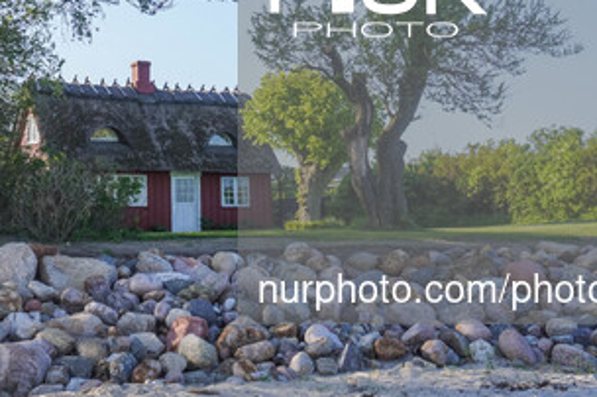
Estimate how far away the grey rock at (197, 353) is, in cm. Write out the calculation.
Opposite edges: (179, 341), (217, 364)
Physical span ~ 35.8 cm
Apparent span = sqrt((217 - 179)**2 + (364 - 341)**2) = 44 px
Focal length ~ 1020 px
Depth = focal length * physical span / apparent span = 1020 * 35.8 / 44 = 829.9 cm
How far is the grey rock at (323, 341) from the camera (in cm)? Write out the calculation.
Opposite edges: (303, 342), (342, 342)
Physical span ~ 31.0 cm
Apparent span = 342 - 303 = 39 px
Depth = focal length * physical span / apparent span = 1020 * 31.0 / 39 = 810.8 cm
